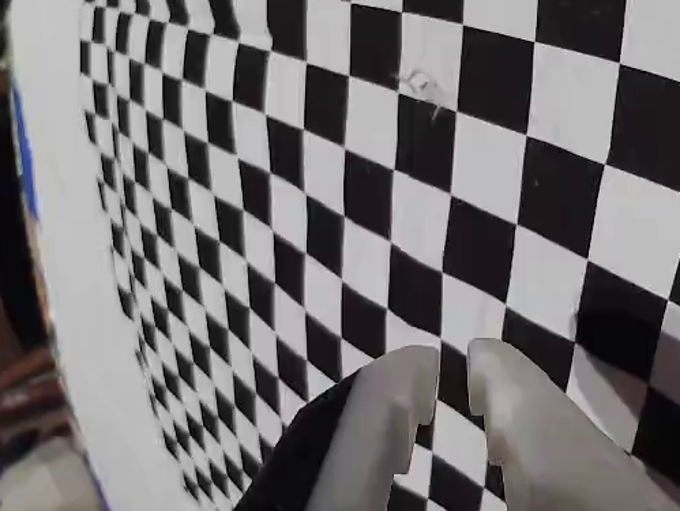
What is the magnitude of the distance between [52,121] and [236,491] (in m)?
0.267

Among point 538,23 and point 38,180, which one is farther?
point 38,180

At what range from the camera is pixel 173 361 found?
0.371 metres

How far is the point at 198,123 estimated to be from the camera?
0.267 meters

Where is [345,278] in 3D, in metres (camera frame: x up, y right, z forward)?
(-0.007, 0.002, 0.215)

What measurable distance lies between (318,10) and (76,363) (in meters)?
0.483

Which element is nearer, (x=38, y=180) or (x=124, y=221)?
(x=124, y=221)

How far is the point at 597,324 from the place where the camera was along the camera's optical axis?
146 millimetres

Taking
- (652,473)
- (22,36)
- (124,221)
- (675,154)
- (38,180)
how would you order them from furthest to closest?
1. (38,180)
2. (22,36)
3. (124,221)
4. (652,473)
5. (675,154)

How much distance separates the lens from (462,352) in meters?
0.182

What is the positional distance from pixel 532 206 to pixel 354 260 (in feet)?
0.225

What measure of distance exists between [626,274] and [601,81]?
3.8 centimetres

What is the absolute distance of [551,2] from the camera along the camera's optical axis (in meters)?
0.132

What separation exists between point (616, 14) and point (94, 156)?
0.331 metres

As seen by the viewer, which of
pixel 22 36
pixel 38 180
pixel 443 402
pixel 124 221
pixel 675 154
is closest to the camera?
pixel 675 154

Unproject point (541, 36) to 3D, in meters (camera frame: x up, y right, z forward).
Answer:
(0.043, 0.039, 0.136)

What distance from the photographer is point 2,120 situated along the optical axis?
3.043 ft

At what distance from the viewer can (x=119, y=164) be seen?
362 mm

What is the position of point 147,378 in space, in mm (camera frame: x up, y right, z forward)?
(-72, -114, 420)

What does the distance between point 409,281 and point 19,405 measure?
1.189 metres

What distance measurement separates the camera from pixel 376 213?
0.640ft

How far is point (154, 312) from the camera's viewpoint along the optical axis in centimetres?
36.8

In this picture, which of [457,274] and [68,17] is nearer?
[457,274]
